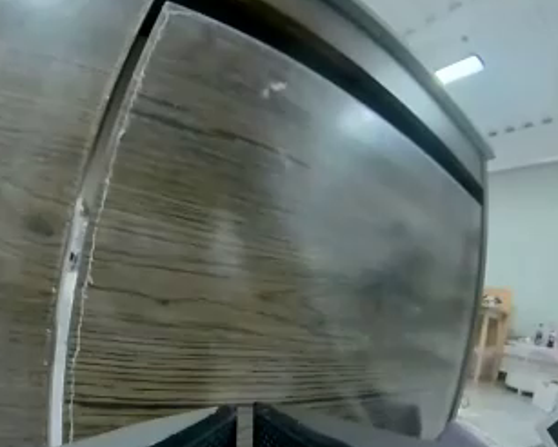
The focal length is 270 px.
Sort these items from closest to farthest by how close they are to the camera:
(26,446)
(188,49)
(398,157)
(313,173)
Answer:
(26,446) → (188,49) → (313,173) → (398,157)

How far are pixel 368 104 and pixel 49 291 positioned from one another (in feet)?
0.74

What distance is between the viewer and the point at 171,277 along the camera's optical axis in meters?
0.11

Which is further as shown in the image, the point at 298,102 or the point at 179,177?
the point at 298,102

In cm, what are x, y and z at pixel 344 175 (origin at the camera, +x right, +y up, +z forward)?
(4.1, 3.0, 17.4)

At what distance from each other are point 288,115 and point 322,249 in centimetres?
7.8

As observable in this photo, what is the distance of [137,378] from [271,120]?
143 mm

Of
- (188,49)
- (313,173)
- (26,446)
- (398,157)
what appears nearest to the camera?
(26,446)

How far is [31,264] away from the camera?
0.255 ft

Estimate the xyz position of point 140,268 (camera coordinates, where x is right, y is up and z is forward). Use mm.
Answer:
(-56, -17, 102)

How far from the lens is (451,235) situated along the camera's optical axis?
0.25 m

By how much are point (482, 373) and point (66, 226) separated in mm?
3460

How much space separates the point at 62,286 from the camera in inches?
3.28

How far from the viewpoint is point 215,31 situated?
136 millimetres

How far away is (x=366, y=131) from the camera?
192mm

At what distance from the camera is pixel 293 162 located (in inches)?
6.02

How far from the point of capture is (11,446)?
58 mm

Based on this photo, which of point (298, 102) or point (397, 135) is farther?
point (397, 135)

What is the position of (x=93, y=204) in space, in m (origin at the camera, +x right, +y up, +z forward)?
(-0.073, 0.010, 0.095)

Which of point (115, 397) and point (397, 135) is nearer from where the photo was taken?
point (115, 397)

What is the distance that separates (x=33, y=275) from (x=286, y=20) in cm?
19.4

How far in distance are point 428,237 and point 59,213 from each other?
9.96 inches

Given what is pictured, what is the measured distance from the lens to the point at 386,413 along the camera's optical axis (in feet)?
0.53
